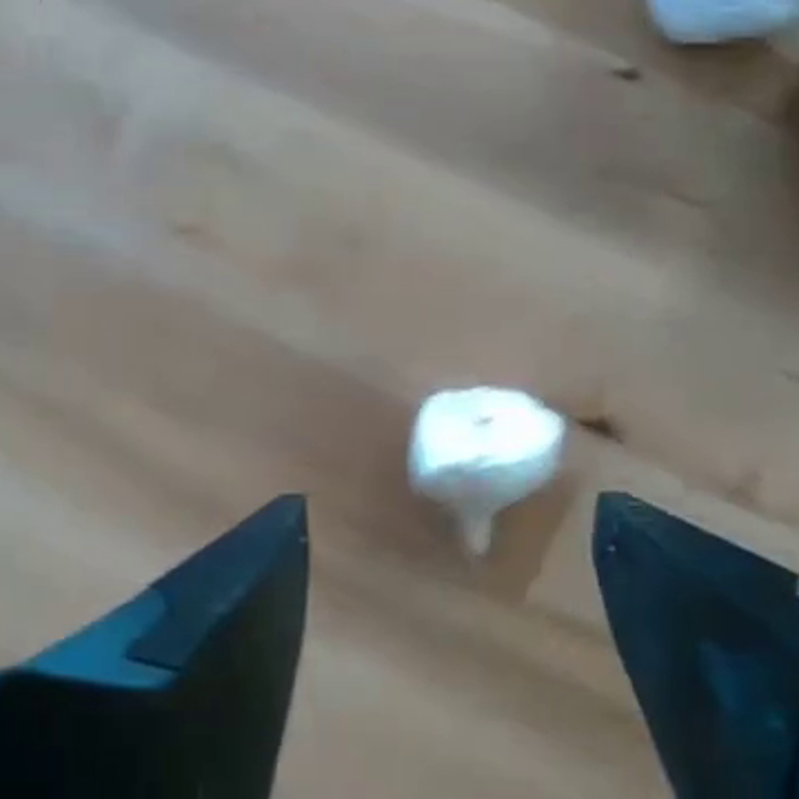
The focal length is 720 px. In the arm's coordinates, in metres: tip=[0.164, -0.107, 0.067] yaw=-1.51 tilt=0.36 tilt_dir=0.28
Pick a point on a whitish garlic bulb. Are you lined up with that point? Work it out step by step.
Whitish garlic bulb: at (484, 447)
Going straight down, the gripper lands at: (464, 479)
Gap right in the picture ≈ 0.004 m
Gap up in the picture ≈ 0.007 m
Picture right, in the arm's axes = (cos(yaw), sin(yaw)) = (cos(-1.51), sin(-1.51)) = (0.061, -0.998)
Picture up, in the arm's axes = (-sin(yaw), cos(yaw)) = (0.998, 0.061)
Move = gap right × picture right + gap up × picture up = 0.004 × (0.061, -0.998) + 0.007 × (0.998, 0.061) = (0.007, -0.004) m
Target = tip + move = (0.164, -0.107) + (0.007, -0.004) = (0.171, -0.111) m
Length of the move = √(0.007² + (-0.004)²) = 0.008 m
Lined up (within 0.02 m)? 0.008 < 0.02, so yes
